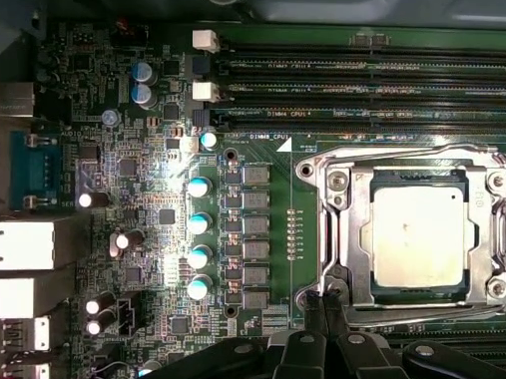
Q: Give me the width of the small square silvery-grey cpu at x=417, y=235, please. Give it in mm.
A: 39 millimetres
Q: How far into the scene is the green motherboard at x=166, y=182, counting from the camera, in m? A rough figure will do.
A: 0.17 metres
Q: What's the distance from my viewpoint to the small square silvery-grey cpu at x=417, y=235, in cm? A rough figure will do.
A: 17 centimetres
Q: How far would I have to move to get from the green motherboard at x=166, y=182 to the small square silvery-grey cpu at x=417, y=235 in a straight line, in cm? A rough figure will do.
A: 11 centimetres
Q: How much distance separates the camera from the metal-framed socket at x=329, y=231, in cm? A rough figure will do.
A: 17 centimetres
